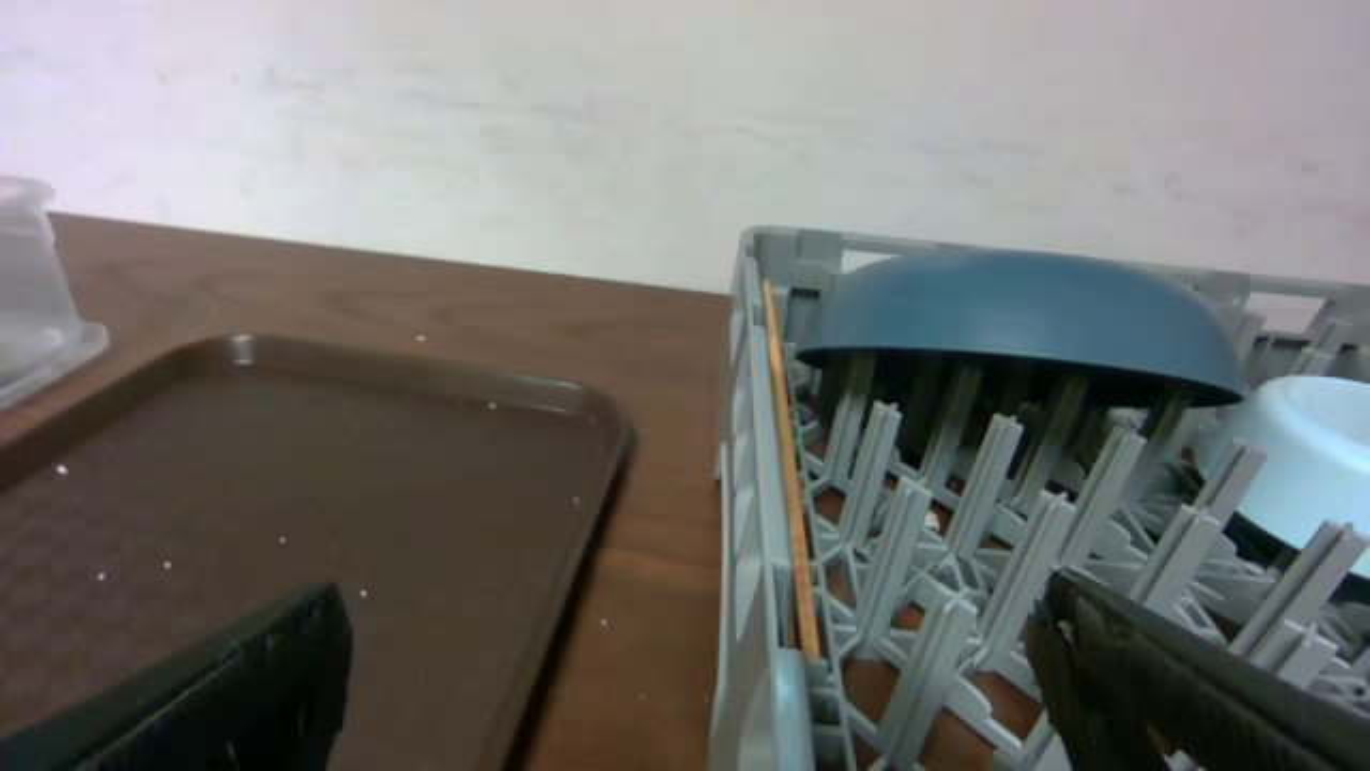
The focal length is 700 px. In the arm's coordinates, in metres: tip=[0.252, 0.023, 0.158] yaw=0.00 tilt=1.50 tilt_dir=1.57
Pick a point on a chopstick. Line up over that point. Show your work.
Chopstick: at (773, 328)
Spot straight below the gripper: below the image
Offset right in the image ≈ 0.048 m
Offset up in the image ≈ 0.246 m
Image right, in the arm's axes = (cos(yaw), sin(yaw)) = (cos(0.00), sin(0.00)) = (1.000, 0.000)
Image up, in the arm's axes = (-sin(yaw), cos(yaw)) = (0.000, 1.000)
Move = offset right · image right + offset up · image up = 0.048 · (1.000, 0.000) + 0.246 · (0.000, 1.000) = (0.048, 0.246) m
Target = tip + move = (0.252, 0.023) + (0.048, 0.246) = (0.300, 0.269) m
Length of the move = √(0.048² + 0.246²) = 0.251 m
Lined up to begin with (within 0.02 m)? 0.251 ≥ 0.02, so no
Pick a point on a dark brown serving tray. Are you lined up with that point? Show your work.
Dark brown serving tray: at (279, 463)
Spot straight below the gripper: below the image
Offset right in the image ≈ -0.208 m
Offset up in the image ≈ 0.235 m
Image right, in the arm's axes = (cos(yaw), sin(yaw)) = (cos(0.00), sin(0.00)) = (1.000, 0.000)
Image up, in the arm's axes = (-sin(yaw), cos(yaw)) = (0.000, 1.000)
Move = offset right · image right + offset up · image up = -0.208 · (1.000, 0.000) + 0.235 · (0.000, 1.000) = (-0.208, 0.235) m
Target = tip + move = (0.252, 0.023) + (-0.208, 0.235) = (0.044, 0.258) m
Length of the move = √((-0.208)² + 0.235²) = 0.314 m
Lined up (within 0.02 m)? 0.314 ≥ 0.02, so no
